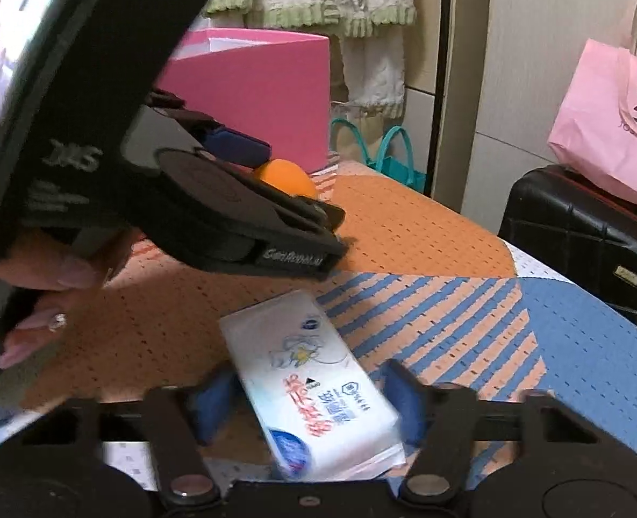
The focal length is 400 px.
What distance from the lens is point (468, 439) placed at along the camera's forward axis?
68 mm

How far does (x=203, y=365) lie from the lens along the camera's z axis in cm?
16.8

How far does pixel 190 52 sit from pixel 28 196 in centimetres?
38.8

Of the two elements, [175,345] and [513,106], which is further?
[513,106]

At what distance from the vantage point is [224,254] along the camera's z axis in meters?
0.117

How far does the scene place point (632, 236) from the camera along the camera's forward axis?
0.525m

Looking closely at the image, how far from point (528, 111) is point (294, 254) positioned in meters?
0.870

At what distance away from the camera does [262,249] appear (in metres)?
0.129

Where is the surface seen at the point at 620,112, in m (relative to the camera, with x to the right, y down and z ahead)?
(0.543, -0.271, 0.531)

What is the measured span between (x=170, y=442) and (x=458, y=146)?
1105mm

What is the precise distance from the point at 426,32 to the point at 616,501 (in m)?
1.210

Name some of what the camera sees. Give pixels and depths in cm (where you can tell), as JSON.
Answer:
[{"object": "white tissue pack", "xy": [315, 385], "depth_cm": 12.7}, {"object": "teal bag", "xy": [391, 154]}]

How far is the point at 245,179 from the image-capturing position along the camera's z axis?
0.147m

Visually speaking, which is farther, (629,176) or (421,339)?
(629,176)

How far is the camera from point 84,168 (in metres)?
0.081

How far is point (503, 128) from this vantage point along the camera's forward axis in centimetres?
84.6

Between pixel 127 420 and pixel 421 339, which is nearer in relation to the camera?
pixel 127 420

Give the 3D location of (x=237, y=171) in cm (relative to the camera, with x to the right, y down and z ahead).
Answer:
(-3.1, -3.4, 14.8)
